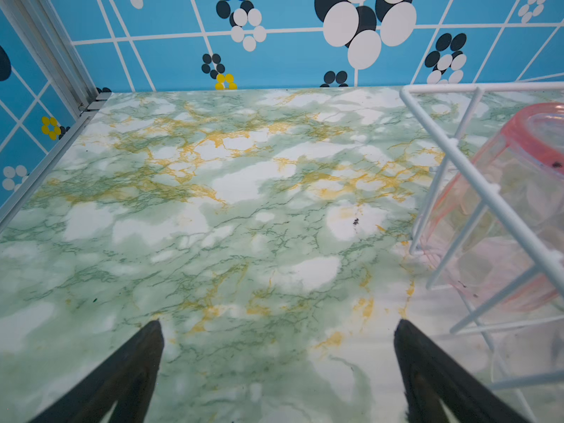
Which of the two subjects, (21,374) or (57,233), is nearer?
(21,374)

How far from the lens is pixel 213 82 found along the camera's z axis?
398 mm

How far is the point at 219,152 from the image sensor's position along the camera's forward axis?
0.278 m

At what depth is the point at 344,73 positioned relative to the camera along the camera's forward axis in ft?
1.341

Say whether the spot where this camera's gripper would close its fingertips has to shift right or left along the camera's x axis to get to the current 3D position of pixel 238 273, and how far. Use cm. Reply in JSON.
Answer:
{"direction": "left", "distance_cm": 3.2}

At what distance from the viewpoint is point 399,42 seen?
1.248 ft

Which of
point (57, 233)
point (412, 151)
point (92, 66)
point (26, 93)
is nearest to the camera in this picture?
point (57, 233)

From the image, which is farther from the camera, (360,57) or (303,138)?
(360,57)

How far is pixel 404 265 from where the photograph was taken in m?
0.198

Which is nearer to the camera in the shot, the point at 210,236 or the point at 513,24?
the point at 210,236

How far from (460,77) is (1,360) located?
65.9 cm

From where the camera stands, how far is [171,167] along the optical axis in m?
0.262

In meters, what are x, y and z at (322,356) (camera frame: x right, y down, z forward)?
(0.026, 0.087, 0.160)

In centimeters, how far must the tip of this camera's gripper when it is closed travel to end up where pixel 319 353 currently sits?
8.1

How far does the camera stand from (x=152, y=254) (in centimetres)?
19.9

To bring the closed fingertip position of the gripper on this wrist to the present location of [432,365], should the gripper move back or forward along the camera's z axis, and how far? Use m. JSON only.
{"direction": "back", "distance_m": 0.020}

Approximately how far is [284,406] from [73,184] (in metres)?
0.277

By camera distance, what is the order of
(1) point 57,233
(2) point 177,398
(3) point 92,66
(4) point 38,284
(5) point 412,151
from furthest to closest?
1. (3) point 92,66
2. (5) point 412,151
3. (1) point 57,233
4. (4) point 38,284
5. (2) point 177,398

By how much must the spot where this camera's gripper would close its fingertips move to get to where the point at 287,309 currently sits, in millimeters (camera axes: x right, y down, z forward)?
(7, 21, 79)

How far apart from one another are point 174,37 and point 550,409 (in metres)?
0.521

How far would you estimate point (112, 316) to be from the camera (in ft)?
0.562

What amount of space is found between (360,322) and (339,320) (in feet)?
0.048

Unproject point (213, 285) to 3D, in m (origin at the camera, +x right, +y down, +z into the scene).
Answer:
(-0.053, 0.052, 0.186)

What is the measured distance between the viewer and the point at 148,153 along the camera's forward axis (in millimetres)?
275

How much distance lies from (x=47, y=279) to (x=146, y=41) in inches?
13.27

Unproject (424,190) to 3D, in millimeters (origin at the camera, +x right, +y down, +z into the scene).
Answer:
(146, -20, 247)

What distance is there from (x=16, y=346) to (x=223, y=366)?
0.452ft
